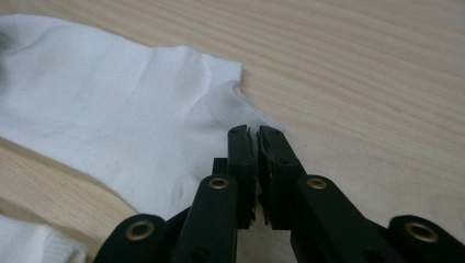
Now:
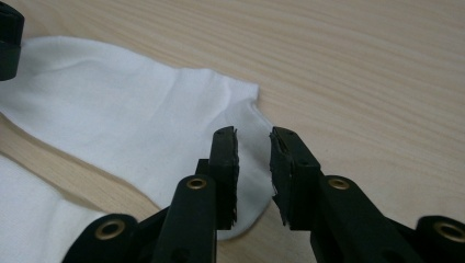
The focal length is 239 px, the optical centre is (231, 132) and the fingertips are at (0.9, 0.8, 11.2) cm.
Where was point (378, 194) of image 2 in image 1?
[361, 193]
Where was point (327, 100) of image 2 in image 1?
[309, 87]
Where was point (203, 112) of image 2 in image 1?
[181, 97]
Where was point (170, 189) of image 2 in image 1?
[145, 185]
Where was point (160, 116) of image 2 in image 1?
[131, 103]
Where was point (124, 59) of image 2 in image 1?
[91, 39]
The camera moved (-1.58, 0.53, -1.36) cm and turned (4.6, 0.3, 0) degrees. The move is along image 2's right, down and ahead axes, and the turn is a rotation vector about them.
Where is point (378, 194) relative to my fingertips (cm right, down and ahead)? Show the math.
Match in image 1: (361, 193)
Lens distortion: small
Corrected for the turn = (361, 193) rotated by (-4.6, -0.3, 0) degrees = (363, 214)
Parallax in y = 214 − 194 = 20 px
Pixels from centre = 214 − 132 = 82 px
Depth = (focal length × move down − pixels from centre × move ahead) ÷ parallax = (239 × 0.53 − 82 × (-1.36)) ÷ 20 = (126.67 − (-111.52)) ÷ 20 = 238.19 ÷ 20 = 11.9 cm
Right of the camera = (x − centre x) × depth ÷ focal length = (378 − 231) × 11.9 ÷ 239 = 7.3 cm
Down from the camera = (y − centre y) × depth ÷ focal length = (194 − 132) × 11.9 ÷ 239 = 3.1 cm
Offset = (right, down, depth) − fingertips = (7.3, 3.1, 11.9) − (0.9, 0.8, 11.2) = (6.4, 2.3, 0.7) cm
If I closed now, would that point be between the fingertips? no
